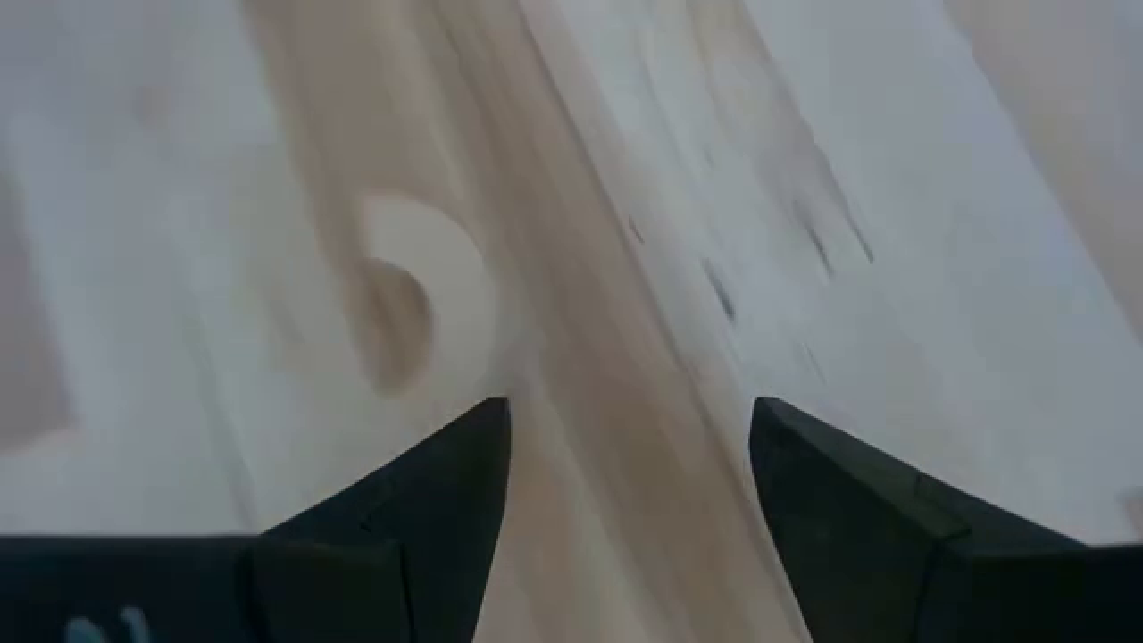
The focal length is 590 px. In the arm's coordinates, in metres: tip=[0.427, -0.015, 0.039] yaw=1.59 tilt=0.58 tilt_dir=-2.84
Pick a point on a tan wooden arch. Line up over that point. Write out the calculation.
Tan wooden arch: pixel (415, 293)
Spot straight below the gripper: (651, 429)
Offset right in the picture ≈ -0.064 m
Offset up in the picture ≈ 0.038 m
Picture right, in the arm's axes = (cos(yaw), sin(yaw)) = (cos(1.59), sin(1.59)) = (-0.019, 1.000)
Picture up, in the arm's axes = (-sin(yaw), cos(yaw)) = (-1.000, -0.019)
Move = offset right × picture right + offset up × picture up = -0.064 × (-0.019, 1.000) + 0.038 × (-1.000, -0.019) = (-0.037, -0.065) m
Target = tip + move = (0.427, -0.015) + (-0.037, -0.065) = (0.390, -0.080) m
Length of the move = √((-0.037)² + (-0.065)²) = 0.075 m
Lined up already (within 0.02 m)? 0.075 ≥ 0.02, so no
